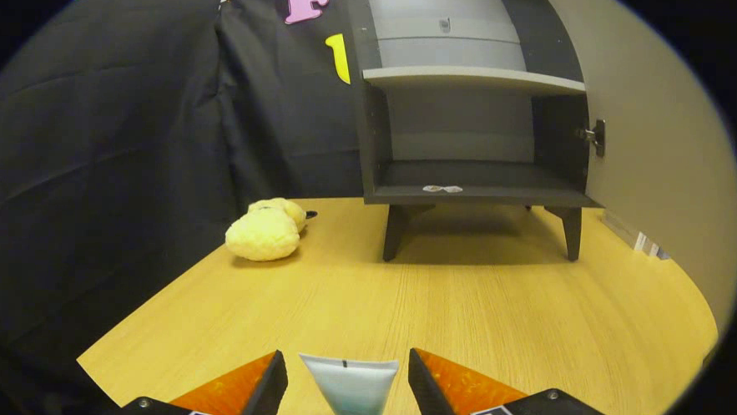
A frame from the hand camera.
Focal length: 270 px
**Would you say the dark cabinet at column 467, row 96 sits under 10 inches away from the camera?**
no

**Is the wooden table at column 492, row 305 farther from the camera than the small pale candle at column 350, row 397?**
yes

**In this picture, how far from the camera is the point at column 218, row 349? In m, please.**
0.241 meters

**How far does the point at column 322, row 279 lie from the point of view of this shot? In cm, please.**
39.1 centimeters

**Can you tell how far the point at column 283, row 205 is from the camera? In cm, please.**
52.3 centimeters

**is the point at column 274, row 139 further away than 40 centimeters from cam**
yes

